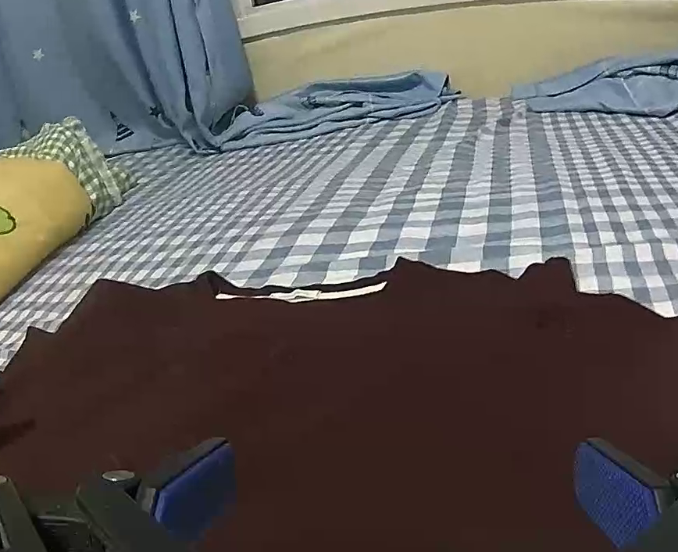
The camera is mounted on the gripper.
Find a checked bed sheet. Give the pixel, then the depth in m. <673, 204>, 0.6 m
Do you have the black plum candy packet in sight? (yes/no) No
How much distance separates the camera from pixel <219, 34>? Report lengths in m. No need to be exact. Leave out the unit. 1.2
